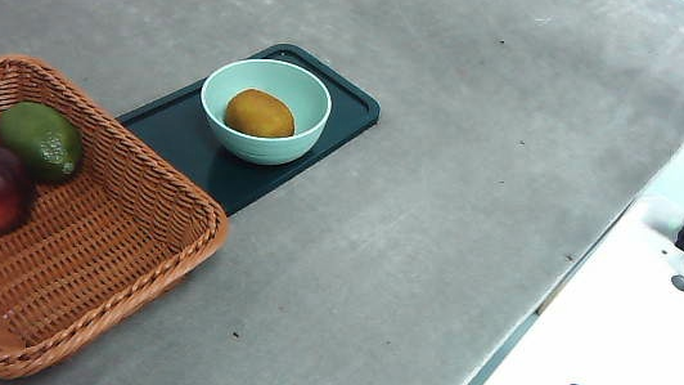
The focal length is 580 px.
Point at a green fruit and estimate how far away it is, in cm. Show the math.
Location: (32, 128)
Edges: (10, 109), (74, 172)
Size in the image = √((74 − 10)² + (172 − 109)²) = 90 px
Actual size ≈ 7.2 cm
Depth = focal length × actual size ÷ size in the image = 580 × 7.2 ÷ 90 = 46.4 cm
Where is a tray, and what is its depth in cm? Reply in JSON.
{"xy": [169, 124], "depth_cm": 59.1}
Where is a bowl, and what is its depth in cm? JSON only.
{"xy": [280, 79], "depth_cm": 59.6}
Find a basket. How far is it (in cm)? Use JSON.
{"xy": [21, 298], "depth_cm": 43.9}
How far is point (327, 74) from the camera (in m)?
0.671
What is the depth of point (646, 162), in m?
0.660
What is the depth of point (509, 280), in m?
0.529
